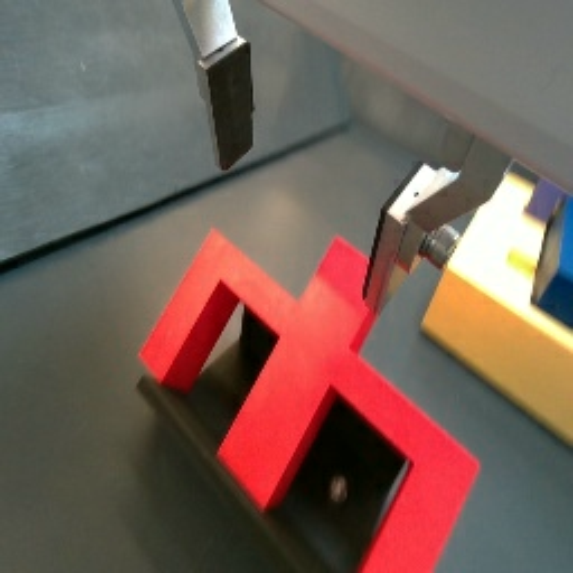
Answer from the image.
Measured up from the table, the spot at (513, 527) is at 0.00 meters.
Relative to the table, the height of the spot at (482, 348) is 0.02 meters.
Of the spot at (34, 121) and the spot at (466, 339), the spot at (34, 121) is higher.
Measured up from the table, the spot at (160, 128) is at 0.04 meters.
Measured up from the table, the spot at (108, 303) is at 0.00 meters.
